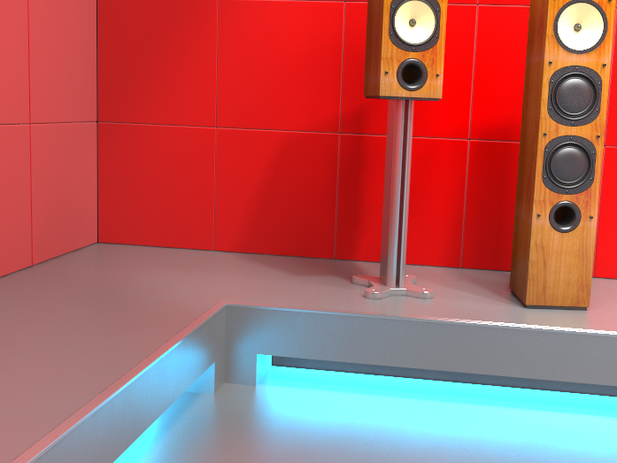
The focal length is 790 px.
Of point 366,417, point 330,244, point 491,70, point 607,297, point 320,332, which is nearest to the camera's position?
point 366,417

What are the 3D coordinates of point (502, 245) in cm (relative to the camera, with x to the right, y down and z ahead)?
(75, 5, 299)

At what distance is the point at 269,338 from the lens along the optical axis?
2.39m

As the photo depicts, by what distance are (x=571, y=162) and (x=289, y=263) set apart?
1153mm

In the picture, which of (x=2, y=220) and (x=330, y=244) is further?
(x=330, y=244)

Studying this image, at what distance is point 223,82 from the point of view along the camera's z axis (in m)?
3.11

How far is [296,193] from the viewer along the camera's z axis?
3.12 meters

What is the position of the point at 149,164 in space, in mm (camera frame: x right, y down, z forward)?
(-645, -274, 3222)

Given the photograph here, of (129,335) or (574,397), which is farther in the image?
(574,397)

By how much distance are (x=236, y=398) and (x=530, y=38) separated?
57.3 inches

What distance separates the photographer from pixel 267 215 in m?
3.16

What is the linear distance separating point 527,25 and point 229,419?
1768 millimetres

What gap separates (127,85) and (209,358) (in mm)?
1393

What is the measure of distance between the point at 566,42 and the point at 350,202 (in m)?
1.08

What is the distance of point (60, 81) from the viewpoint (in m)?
2.93

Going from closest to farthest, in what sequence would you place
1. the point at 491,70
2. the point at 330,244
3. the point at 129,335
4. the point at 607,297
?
the point at 129,335
the point at 607,297
the point at 491,70
the point at 330,244

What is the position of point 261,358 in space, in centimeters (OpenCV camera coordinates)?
(-15, 40, 247)

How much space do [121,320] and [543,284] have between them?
1.27 m

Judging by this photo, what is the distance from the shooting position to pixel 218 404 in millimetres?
2271

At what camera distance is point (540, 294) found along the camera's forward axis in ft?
7.99

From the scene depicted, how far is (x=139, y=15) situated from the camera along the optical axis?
3133 mm

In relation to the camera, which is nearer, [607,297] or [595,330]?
[595,330]

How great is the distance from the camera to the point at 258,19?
120 inches
